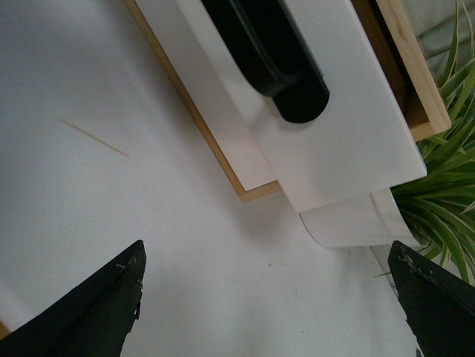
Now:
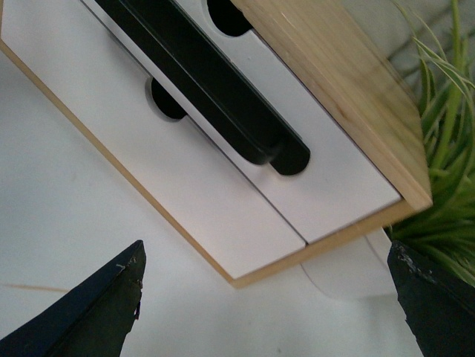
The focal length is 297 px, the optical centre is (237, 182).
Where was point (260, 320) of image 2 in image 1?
[258, 235]
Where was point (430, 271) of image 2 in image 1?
on the gripper
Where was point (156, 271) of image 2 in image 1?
[181, 162]
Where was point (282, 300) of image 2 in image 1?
[276, 227]
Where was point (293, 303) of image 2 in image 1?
[285, 233]
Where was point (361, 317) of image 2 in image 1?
[334, 266]
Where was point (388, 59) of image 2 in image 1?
[420, 36]
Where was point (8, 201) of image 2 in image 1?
[67, 53]
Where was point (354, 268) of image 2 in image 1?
[346, 212]
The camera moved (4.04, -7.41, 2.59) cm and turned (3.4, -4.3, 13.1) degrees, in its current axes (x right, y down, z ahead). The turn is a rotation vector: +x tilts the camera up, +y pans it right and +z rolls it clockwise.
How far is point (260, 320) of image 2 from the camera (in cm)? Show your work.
Same point in image 1: (258, 235)
Lens distortion: small
Without the rotation = (258, 235) rotated by (-3.4, 4.3, -13.1) degrees = (295, 245)
Parallax in y = 245 − 320 = -75 px
Pixels from centre = 245 − 182 = 63 px
Depth = (focal length × move down − pixels from centre × move ahead) ÷ parallax = (297 × (-7.41) − 63 × 2.59) ÷ (-75) = (-2200.77 − 163.17) ÷ (-75) = -2363.94 ÷ (-75) = 31.5 cm
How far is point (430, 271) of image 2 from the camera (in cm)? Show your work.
Same point in image 1: it moves with the camera, so can't triangulate
Estimated depth ≈ 8.2 cm
